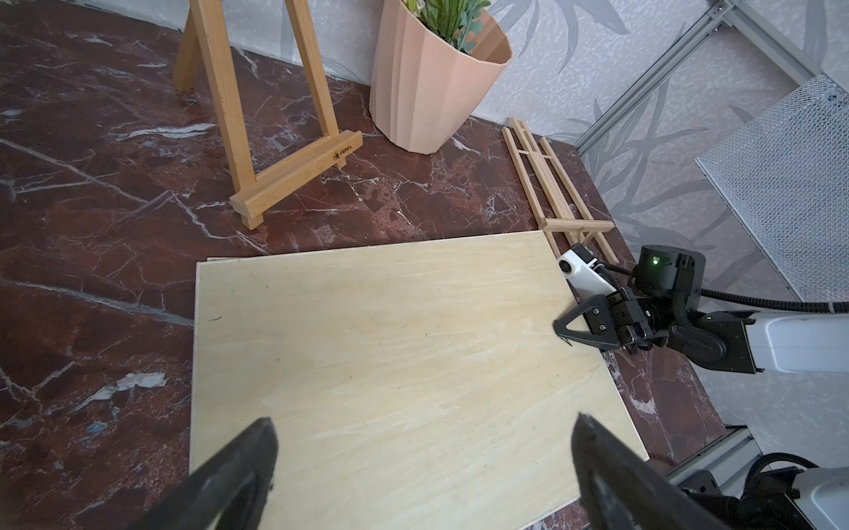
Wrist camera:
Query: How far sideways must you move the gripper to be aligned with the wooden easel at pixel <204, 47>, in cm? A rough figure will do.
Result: left 18
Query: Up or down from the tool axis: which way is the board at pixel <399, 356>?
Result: down
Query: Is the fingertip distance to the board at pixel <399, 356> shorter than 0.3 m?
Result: Yes.
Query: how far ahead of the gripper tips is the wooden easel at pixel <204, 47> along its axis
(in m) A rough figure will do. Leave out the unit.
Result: 0.23
